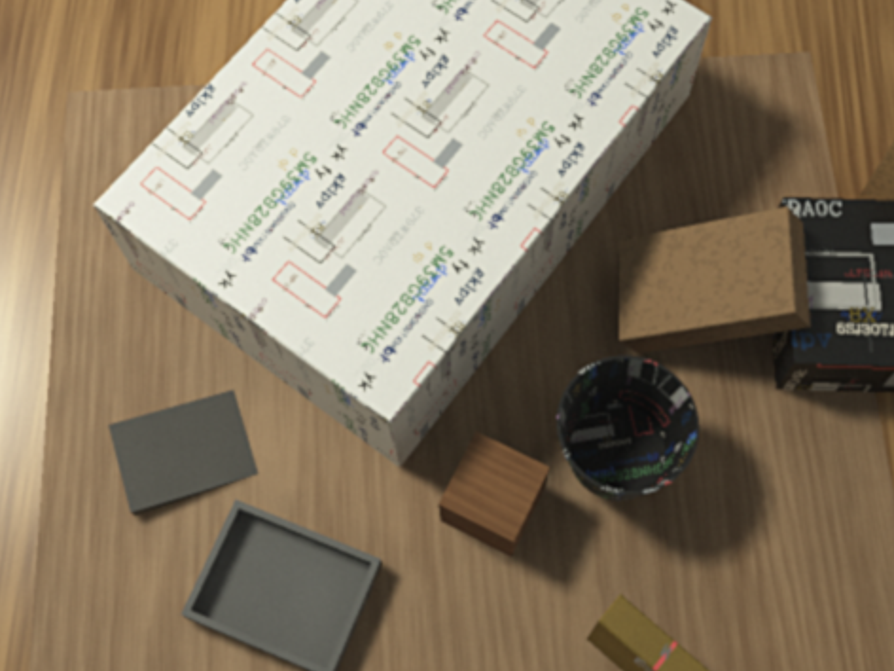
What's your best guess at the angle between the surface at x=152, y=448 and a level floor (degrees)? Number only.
8

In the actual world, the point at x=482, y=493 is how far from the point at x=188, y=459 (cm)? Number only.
13.7

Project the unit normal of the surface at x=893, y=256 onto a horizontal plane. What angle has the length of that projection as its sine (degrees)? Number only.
0

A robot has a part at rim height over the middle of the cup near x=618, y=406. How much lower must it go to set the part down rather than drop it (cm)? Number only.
4.4

